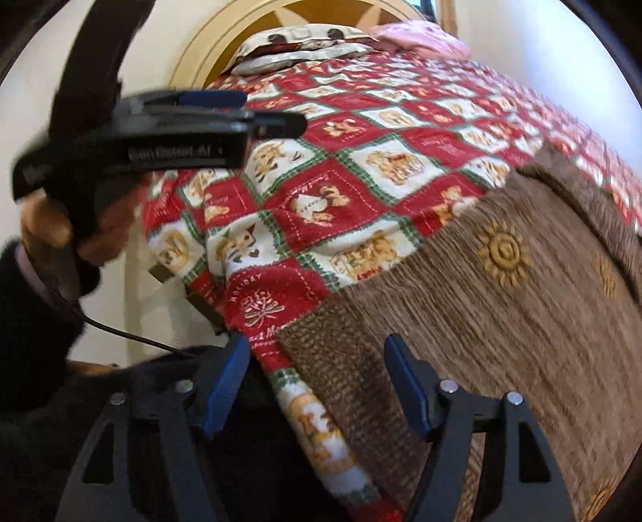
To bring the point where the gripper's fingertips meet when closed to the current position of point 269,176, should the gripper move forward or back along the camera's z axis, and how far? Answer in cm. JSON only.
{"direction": "forward", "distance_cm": 11.6}

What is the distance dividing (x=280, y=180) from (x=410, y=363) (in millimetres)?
209

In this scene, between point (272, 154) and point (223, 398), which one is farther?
point (272, 154)

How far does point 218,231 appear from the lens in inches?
8.68

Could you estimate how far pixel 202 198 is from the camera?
26.6 cm

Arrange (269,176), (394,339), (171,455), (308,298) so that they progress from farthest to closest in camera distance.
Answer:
(269,176), (308,298), (394,339), (171,455)

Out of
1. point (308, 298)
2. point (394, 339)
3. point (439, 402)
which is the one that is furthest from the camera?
point (308, 298)

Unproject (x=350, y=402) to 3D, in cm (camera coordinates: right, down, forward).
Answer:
(2.1, 7.3, 12.7)

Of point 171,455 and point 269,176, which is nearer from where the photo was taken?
point 171,455

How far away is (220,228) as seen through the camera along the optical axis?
0.728 feet

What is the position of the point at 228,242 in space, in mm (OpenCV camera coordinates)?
(-76, -29, 210)

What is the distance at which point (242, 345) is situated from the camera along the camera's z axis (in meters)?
0.107

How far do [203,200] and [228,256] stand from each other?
0.112 metres

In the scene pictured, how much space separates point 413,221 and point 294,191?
111 millimetres

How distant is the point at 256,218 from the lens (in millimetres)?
217

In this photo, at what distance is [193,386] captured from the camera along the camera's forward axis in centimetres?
7.3

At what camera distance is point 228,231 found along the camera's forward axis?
216mm

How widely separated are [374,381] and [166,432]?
0.361 feet

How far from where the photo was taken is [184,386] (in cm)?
7.2

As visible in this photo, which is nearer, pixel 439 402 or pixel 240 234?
pixel 439 402

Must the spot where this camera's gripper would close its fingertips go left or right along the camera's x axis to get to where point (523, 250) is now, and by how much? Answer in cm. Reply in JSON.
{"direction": "right", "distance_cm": 16.7}

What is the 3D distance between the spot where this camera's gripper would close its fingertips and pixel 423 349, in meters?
0.068

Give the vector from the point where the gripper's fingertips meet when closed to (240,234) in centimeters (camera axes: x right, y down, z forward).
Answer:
(-6.6, -7.3, 8.3)

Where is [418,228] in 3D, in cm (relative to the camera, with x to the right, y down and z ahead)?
(8.5, -3.7, 18.4)

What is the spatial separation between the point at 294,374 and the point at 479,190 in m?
0.230

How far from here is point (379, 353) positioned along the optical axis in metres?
0.136

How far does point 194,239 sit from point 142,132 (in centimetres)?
17.1
